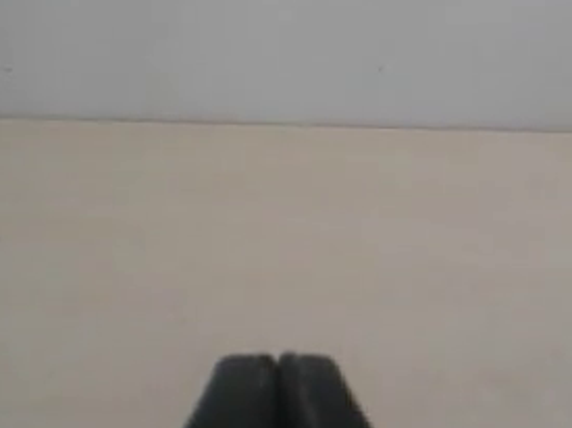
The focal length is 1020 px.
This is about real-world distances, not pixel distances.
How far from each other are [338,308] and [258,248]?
2.68 inches

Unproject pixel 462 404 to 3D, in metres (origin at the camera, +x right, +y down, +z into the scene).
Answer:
(0.083, 0.089, 0.486)

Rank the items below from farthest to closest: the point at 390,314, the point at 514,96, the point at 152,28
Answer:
the point at 514,96
the point at 152,28
the point at 390,314

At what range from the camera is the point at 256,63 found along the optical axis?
699 mm

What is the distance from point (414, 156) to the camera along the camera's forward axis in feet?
2.33

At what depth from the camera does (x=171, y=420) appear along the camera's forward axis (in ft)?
1.49

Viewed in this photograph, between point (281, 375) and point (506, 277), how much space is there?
0.49 meters

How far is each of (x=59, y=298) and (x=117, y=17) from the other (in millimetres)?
221

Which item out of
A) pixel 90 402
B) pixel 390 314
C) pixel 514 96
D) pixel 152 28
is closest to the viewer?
pixel 90 402

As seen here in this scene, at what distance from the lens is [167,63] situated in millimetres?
687

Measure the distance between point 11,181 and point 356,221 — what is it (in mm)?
211

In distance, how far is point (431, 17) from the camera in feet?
2.31

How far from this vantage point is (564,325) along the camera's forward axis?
1.811 feet

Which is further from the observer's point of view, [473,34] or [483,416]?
[473,34]

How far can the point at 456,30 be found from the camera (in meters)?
0.71

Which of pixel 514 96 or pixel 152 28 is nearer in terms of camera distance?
pixel 152 28

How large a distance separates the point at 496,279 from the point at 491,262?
0.02m

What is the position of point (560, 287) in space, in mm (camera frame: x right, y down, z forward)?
(154, 41, 581)

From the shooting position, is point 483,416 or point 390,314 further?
point 390,314

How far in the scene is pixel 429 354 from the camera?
0.52 m

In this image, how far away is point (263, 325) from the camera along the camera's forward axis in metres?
0.52

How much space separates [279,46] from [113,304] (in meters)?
0.25

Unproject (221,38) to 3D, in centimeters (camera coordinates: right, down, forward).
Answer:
(-4.4, -11.9, 68.4)
